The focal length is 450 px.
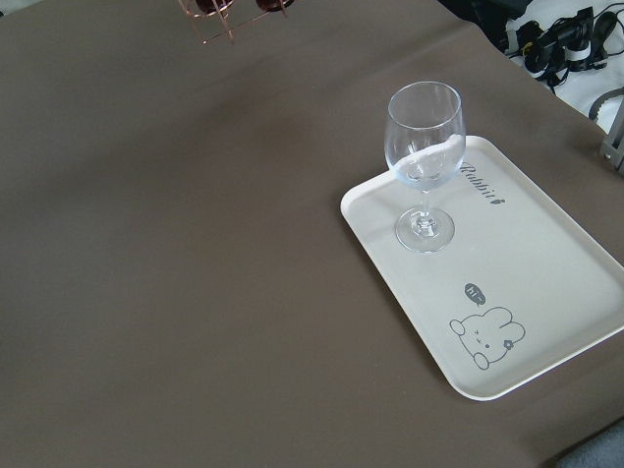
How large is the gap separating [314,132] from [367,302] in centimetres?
30.3

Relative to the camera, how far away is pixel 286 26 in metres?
0.89

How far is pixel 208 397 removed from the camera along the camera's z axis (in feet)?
1.64

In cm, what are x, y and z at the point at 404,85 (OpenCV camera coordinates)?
(14.7, -23.7, 72.3)

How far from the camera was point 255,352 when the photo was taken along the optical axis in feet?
1.70

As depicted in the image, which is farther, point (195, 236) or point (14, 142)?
point (14, 142)

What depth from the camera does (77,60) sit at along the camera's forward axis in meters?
0.99

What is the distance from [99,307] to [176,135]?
1.048 ft

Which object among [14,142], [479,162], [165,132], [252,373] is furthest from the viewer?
[14,142]

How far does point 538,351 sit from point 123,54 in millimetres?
948

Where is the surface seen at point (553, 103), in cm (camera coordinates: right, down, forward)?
(33.9, -18.3, 63.4)

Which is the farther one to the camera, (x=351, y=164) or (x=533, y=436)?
(x=351, y=164)

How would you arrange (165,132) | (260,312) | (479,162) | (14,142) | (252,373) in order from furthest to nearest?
1. (14,142)
2. (165,132)
3. (479,162)
4. (260,312)
5. (252,373)

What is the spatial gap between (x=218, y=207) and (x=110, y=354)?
0.779 ft

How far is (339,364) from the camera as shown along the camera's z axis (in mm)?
490

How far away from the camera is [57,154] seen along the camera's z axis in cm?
80.9

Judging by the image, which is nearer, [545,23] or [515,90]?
[515,90]

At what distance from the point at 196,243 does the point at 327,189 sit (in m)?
0.20

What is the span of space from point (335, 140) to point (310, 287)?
0.818 ft

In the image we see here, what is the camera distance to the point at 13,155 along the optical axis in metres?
0.84

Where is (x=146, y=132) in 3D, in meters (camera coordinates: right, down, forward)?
(-0.287, -0.177, 0.792)

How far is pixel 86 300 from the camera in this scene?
0.61m

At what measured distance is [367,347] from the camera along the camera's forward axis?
49.3 cm
